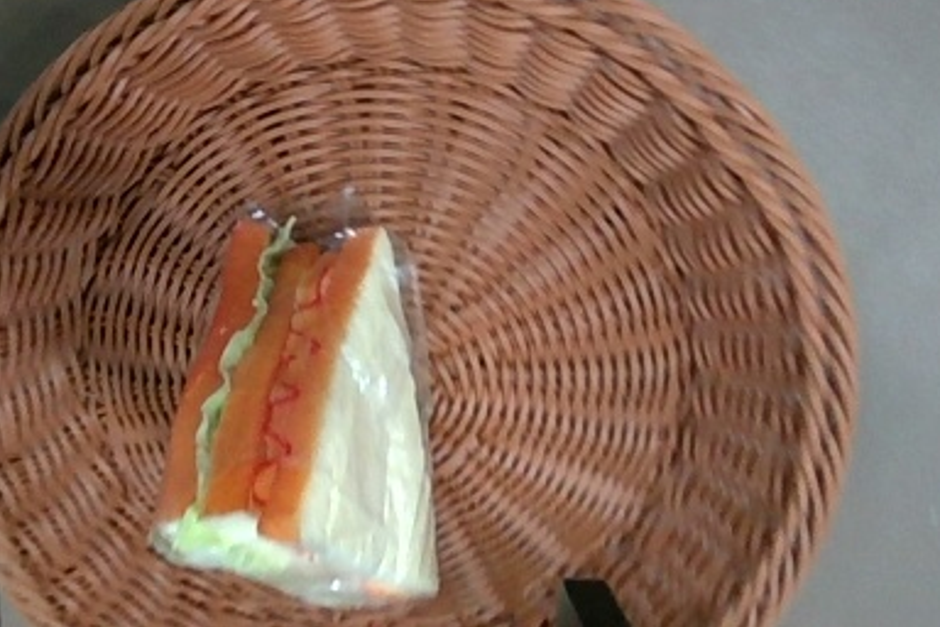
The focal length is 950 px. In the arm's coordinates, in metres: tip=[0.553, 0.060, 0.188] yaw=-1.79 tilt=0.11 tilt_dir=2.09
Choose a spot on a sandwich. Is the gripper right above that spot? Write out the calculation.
Sandwich: at (304, 420)
Spot straight below the gripper: (335, 412)
Offset right in the image ~ -0.008 m
Offset up in the image ~ -0.002 m
Image right, in the arm's axes = (cos(yaw), sin(yaw)) = (cos(-1.79), sin(-1.79)) = (-0.217, -0.976)
Image up, in the arm's axes = (-sin(yaw), cos(yaw)) = (0.976, -0.217)
Move = offset right * image right + offset up * image up = -0.008 * (-0.217, -0.976) + (-0.002) * (0.976, -0.217) = (0.000, 0.008) m
New position = tip + move = (0.553, 0.060) + (0.000, 0.008) = (0.553, 0.068) m
Length of the move = sqrt(0.000**2 + 0.008**2) = 0.008 m
Lined up (within 0.02 m)? 0.008 < 0.02, so yes
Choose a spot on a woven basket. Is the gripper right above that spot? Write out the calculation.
Woven basket: at (645, 231)
Spot straight below the gripper: (335, 412)
Offset right in the image ~ 0.096 m
Offset up in the image ~ 0.032 m
Image right, in the arm's axes = (cos(yaw), sin(yaw)) = (cos(-1.79), sin(-1.79)) = (-0.217, -0.976)
Image up, in the arm's axes = (-sin(yaw), cos(yaw)) = (0.976, -0.217)
Move = offset right * image right + offset up * image up = 0.096 * (-0.217, -0.976) + 0.032 * (0.976, -0.217) = (0.010, -0.101) m
New position = tip + move = (0.553, 0.060) + (0.010, -0.101) = (0.563, -0.041) m
Length of the move = sqrt(0.010**2 + (-0.101)**2) = 0.101 m
Lined up (within 0.02 m)? 0.101 >= 0.02, so no
